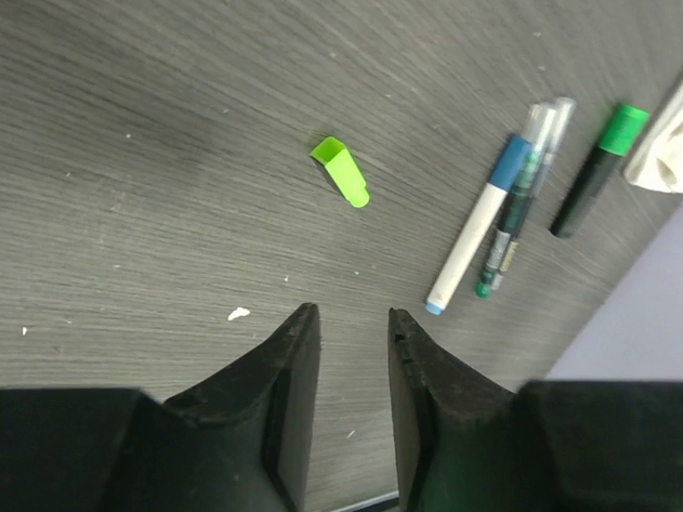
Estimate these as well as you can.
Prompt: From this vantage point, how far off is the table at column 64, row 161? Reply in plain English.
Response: Measured from the camera, the table at column 64, row 161 is 143 millimetres away.

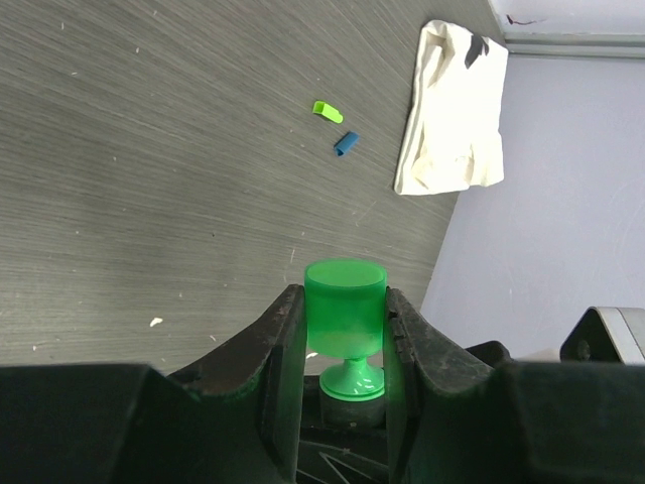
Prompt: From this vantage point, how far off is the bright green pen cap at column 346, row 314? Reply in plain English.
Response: Measured from the camera, the bright green pen cap at column 346, row 314 is 132 millimetres away.

